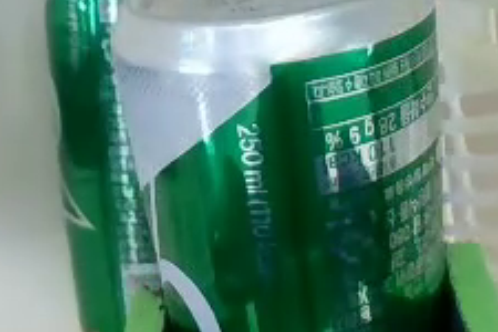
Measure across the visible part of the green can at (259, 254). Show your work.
Physical size ≈ 4.4 cm
Opposite edges: (160, 258), (443, 248)
Size in pixels = √((443 - 160)² + (258 - 248)²) = 283 px
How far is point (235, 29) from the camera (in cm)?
10.4
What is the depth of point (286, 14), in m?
0.104
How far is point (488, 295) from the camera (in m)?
0.122
